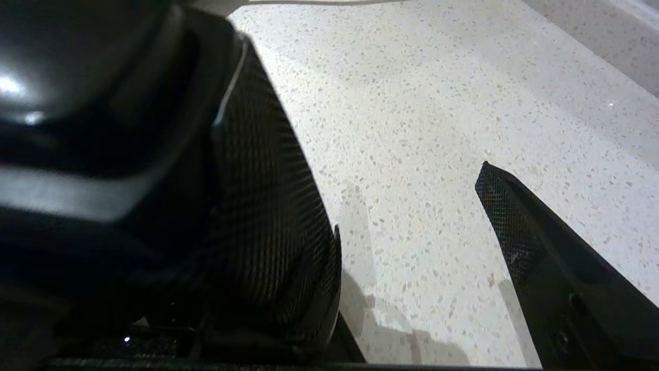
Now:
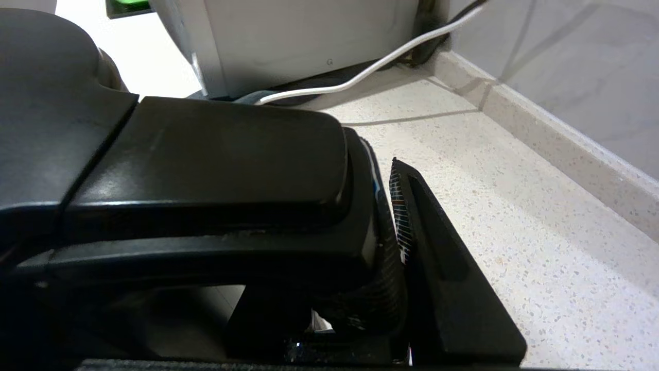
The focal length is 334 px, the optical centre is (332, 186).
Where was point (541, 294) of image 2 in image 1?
[587, 210]
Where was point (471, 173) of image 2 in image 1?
[494, 64]
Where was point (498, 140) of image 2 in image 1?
[527, 25]
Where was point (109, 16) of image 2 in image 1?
out of view
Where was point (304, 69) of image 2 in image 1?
out of view
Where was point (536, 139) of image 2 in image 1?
[579, 21]
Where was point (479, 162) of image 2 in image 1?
[504, 51]
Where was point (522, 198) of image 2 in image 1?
[559, 94]
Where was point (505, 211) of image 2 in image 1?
[538, 110]
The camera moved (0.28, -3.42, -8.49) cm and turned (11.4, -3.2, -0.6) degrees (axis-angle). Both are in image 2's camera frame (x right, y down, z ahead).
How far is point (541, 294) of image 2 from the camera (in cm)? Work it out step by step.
In image 1: (587, 210)
Lens distortion: small
Without the rotation = (587, 210) rotated by (-11.4, 3.2, 0.6) degrees = (628, 285)
Parallax in x = 628 − 541 = 87 px
Pixels from centre = 628 − 332 = 296 px
Depth = (focal length × move right − pixels from centre × move ahead) / parallax = (334 × 0.28 − 296 × (-8.49)) / 87 = (93.52 − (-2513.04)) / 87 = 2606.56 / 87 = 30.0 cm
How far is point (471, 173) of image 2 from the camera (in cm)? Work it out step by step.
In image 1: (494, 64)
Lens distortion: small
Without the rotation = (494, 64) rotated by (-11.4, 3.2, 0.6) degrees = (510, 134)
Parallax in x = 510 − 471 = 39 px
Pixels from centre = 510 − 332 = 178 px
Depth = (focal length × move right − pixels from centre × move ahead) / parallax = (334 × 0.28 − 178 × (-8.49)) / 39 = (93.52 − (-1511.22)) / 39 = 1604.74 / 39 = 41.1 cm
